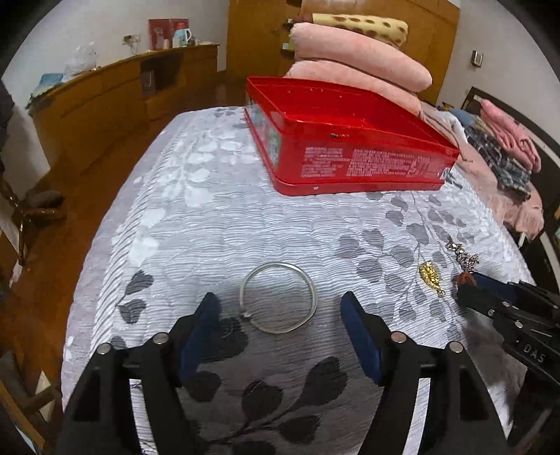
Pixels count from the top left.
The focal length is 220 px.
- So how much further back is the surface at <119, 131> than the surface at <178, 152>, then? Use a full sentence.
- Along the optical axis, the surface at <119, 131> lies beyond the surface at <178, 152> by 0.836 m.
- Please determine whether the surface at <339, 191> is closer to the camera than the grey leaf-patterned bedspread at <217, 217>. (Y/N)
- N
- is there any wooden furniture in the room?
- yes, there is
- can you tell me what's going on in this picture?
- a black gripper is held over a bed with a leaf-patterned cover, with a thin ring lying on it, a plastic bin and some folded fabrics further back.
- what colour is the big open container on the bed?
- it's red.
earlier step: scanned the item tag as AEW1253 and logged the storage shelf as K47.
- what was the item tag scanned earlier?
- the item tag was AEW1253.
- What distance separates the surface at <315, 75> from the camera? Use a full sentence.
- The surface at <315, 75> appears at a camera distance of 0.704 m.
